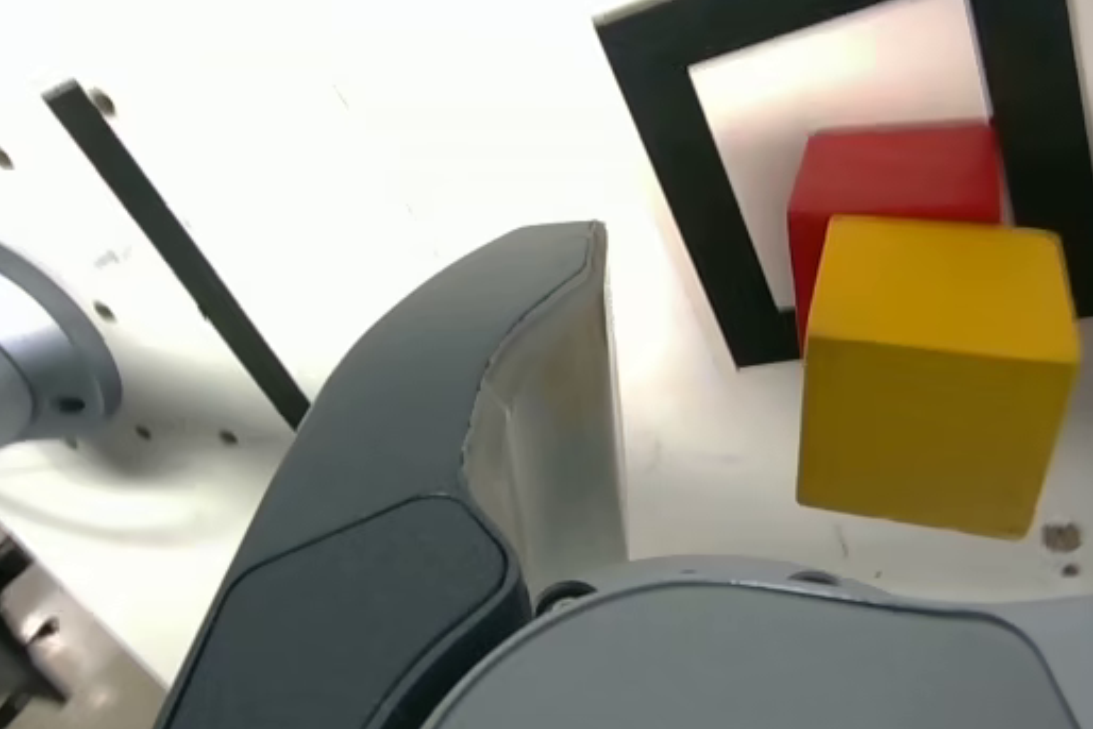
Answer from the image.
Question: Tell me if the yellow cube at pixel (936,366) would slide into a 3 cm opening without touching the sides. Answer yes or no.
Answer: No

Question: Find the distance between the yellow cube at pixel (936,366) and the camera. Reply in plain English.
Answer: Its depth is about 13.1 cm.

